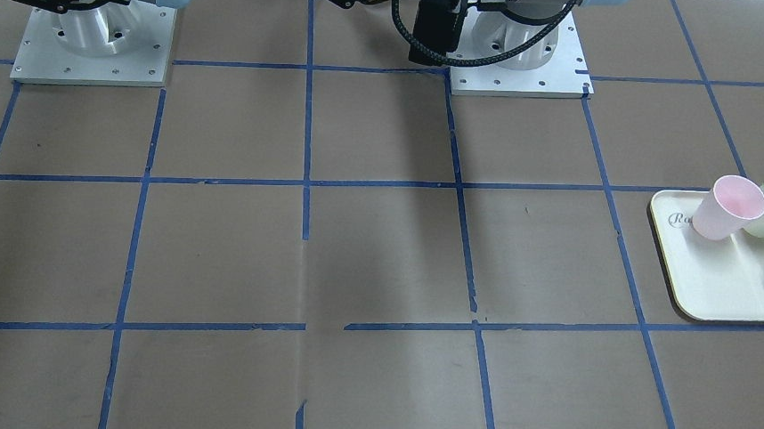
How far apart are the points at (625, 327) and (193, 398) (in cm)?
60.0
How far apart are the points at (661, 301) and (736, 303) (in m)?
0.111
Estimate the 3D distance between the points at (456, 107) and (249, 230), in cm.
41.6
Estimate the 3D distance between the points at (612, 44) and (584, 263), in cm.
48.1
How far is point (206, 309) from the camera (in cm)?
86.1
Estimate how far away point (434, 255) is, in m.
0.913
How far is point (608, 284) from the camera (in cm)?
90.5
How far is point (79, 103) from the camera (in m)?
1.033
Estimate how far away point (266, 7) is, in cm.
116.0
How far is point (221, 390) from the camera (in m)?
0.802
